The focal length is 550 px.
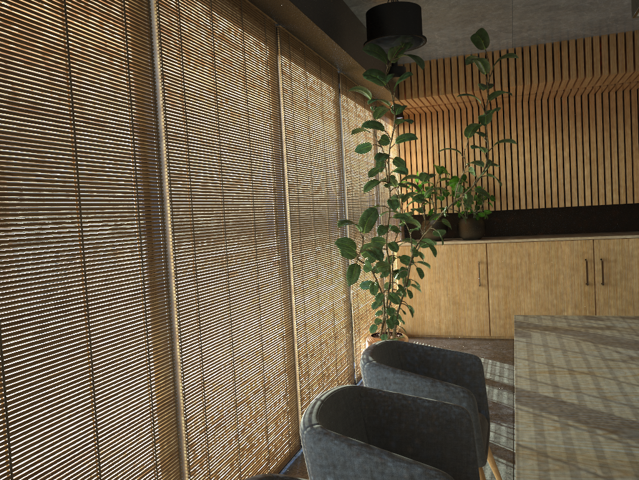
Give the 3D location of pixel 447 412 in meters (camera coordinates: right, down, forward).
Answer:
(0.57, 0.77, 2.46)

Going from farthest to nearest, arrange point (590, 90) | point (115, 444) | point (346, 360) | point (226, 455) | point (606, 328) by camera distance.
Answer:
point (590, 90)
point (346, 360)
point (606, 328)
point (226, 455)
point (115, 444)

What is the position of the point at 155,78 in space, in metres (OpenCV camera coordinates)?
(-0.75, -0.74, 2.53)

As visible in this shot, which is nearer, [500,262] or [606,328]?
[606,328]

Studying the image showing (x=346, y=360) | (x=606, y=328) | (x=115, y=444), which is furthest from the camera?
(x=346, y=360)

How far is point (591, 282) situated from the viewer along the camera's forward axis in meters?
6.69

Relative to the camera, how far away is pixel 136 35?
7.91ft

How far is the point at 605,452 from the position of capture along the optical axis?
172 cm

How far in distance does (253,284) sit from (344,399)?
1.15m

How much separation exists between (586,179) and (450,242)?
1949 mm

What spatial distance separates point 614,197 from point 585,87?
1.45 metres

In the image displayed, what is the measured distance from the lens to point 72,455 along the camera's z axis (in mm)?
1988

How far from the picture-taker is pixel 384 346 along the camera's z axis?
3.28m

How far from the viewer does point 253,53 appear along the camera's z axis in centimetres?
351

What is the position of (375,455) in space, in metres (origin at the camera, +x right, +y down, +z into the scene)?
(0.20, 0.75, 1.94)

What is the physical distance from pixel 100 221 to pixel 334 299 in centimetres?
296

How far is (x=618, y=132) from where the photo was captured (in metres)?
7.04

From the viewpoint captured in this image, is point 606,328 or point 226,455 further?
point 606,328

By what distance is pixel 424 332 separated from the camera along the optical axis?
24.3 ft

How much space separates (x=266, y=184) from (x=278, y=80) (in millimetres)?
793

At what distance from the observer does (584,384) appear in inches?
93.5

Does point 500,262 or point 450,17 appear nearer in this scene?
point 450,17

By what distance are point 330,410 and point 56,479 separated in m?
1.04
